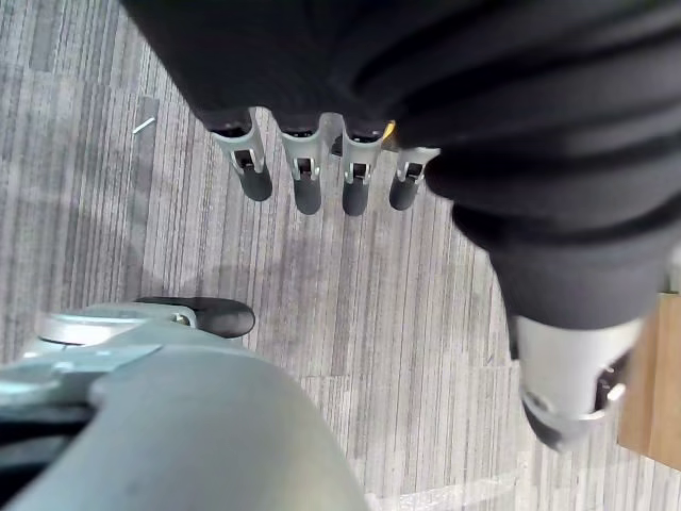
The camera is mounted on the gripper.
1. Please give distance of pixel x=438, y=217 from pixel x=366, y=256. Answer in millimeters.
Straight line: 197 mm.
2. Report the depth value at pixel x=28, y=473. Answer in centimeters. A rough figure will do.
Depth: 12 cm.
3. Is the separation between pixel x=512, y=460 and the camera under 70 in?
yes
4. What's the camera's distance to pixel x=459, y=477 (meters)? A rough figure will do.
Estimated at 0.76 m.
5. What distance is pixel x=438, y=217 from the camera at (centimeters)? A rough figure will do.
It's about 74 cm away.
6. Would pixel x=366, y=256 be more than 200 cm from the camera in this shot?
no
